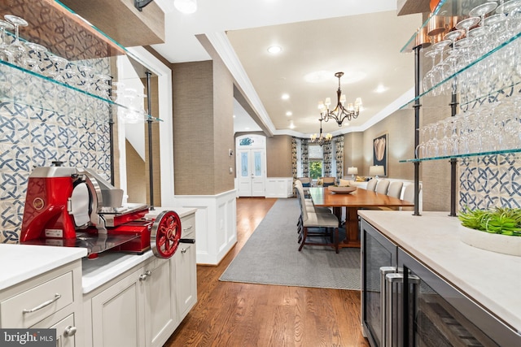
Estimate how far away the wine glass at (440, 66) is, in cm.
128.4
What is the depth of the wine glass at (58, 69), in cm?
119.6
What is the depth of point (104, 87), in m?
1.411
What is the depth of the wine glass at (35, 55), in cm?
109.3
